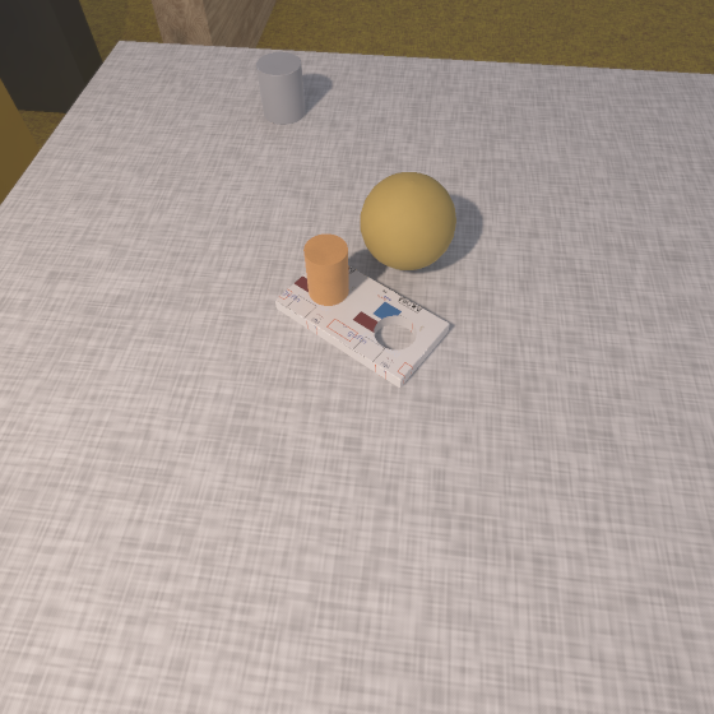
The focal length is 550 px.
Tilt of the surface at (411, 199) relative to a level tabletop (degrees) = 23
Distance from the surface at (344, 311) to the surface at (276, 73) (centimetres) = 25.7
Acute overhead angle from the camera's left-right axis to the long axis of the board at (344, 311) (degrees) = 38
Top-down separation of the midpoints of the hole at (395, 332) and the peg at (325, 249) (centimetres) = 6.1
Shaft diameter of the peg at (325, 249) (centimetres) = 3.0
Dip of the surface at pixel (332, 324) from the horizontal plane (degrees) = 0
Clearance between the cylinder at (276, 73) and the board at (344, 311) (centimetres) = 19.0
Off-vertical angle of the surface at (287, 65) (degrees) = 89
